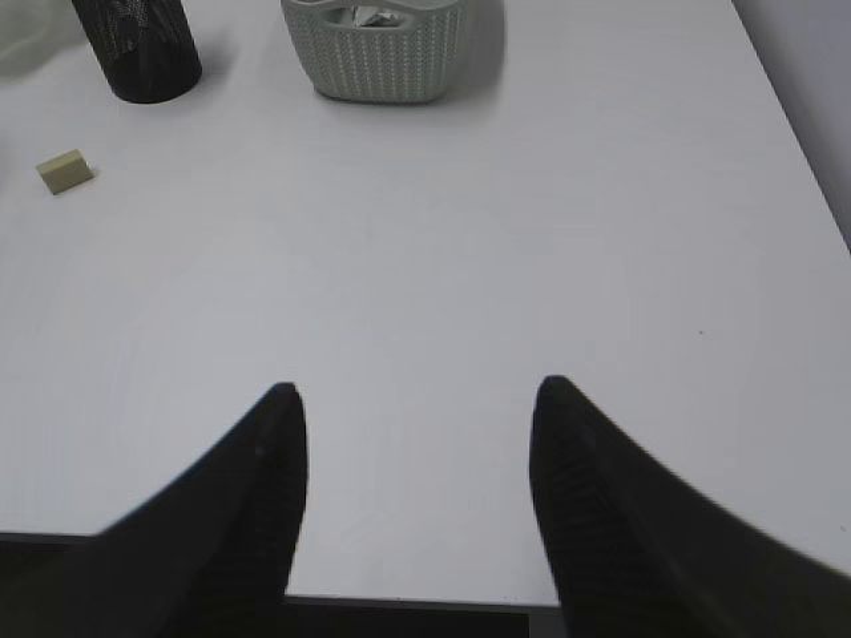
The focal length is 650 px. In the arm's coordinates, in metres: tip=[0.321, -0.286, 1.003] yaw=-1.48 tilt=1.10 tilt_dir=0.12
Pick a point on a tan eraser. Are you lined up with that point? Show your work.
Tan eraser: at (63, 172)
Spot straight below the gripper: below the picture
Offset right in the picture ≈ -0.258 m
Offset up in the picture ≈ 0.309 m
Picture right, in the arm's axes = (cos(yaw), sin(yaw)) = (cos(-1.48), sin(-1.48)) = (0.091, -0.996)
Picture up, in the arm's axes = (-sin(yaw), cos(yaw)) = (0.996, 0.091)
Move = offset right * picture right + offset up * picture up = -0.258 * (0.091, -0.996) + 0.309 * (0.996, 0.091) = (0.284, 0.285) m
Target = tip + move = (0.321, -0.286) + (0.284, 0.285) = (0.605, -0.001) m
Distance to move = sqrt(0.284^2 + 0.285^2) = 0.402 m
Lined up (within 0.02 m)? 0.402 >= 0.02, so no
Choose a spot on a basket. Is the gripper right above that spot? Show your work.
Basket: at (408, 63)
Spot straight below the gripper: below the picture
Offset right in the picture ≈ -0.010 m
Offset up in the picture ≈ 0.386 m
Picture right, in the arm's axes = (cos(yaw), sin(yaw)) = (cos(-1.48), sin(-1.48)) = (0.091, -0.996)
Picture up, in the arm's axes = (-sin(yaw), cos(yaw)) = (0.996, 0.091)
Move = offset right * picture right + offset up * picture up = -0.010 * (0.091, -0.996) + 0.386 * (0.996, 0.091) = (0.384, 0.045) m
Target = tip + move = (0.321, -0.286) + (0.384, 0.045) = (0.705, -0.241) m
Distance to move = sqrt(0.384^2 + 0.045^2) = 0.387 m
Lined up (within 0.02 m)? 0.387 >= 0.02, so no
